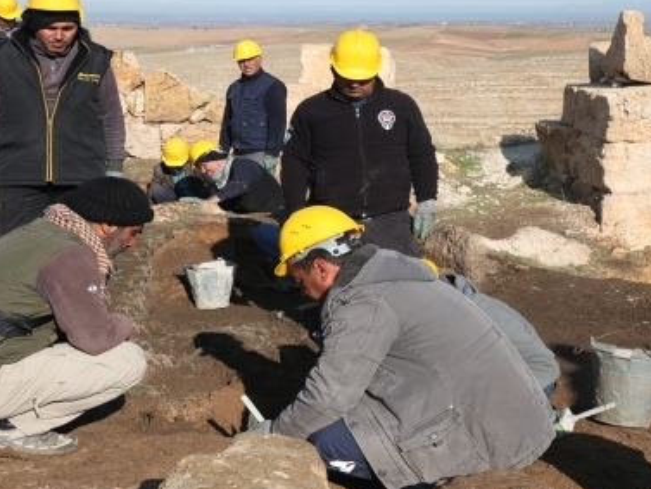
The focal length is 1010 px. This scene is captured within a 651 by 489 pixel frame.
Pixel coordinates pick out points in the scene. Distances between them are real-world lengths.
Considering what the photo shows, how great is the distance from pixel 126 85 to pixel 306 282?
325 inches

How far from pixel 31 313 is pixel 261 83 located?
519 centimetres

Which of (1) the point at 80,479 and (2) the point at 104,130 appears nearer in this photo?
(1) the point at 80,479

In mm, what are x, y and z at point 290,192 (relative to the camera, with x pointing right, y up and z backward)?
(-203, 303, -5876)

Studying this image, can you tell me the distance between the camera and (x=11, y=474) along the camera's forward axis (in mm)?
3808

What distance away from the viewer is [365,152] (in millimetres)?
5625

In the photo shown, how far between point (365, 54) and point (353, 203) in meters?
0.82

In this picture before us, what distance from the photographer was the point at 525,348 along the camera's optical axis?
15.0 ft

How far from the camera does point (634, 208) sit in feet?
30.7

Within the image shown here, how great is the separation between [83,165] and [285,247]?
1.96 m

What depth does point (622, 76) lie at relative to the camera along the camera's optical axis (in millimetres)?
9515

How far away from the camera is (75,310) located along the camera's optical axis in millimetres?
3857

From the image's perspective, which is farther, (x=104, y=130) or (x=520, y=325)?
(x=104, y=130)

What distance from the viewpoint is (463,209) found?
9914 millimetres

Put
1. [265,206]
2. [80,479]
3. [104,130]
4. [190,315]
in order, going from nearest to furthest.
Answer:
[80,479]
[104,130]
[190,315]
[265,206]

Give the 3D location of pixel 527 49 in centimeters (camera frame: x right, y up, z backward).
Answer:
(764, 741, -3886)

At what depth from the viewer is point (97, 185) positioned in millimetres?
4026

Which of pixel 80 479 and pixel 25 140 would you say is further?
pixel 25 140

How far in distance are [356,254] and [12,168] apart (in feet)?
7.92

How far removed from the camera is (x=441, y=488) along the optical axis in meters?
3.82

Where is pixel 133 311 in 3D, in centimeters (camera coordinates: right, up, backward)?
(-120, -42, -622)

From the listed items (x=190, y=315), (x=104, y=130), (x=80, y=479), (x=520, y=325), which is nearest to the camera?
(x=80, y=479)

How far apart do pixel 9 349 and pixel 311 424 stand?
125 cm
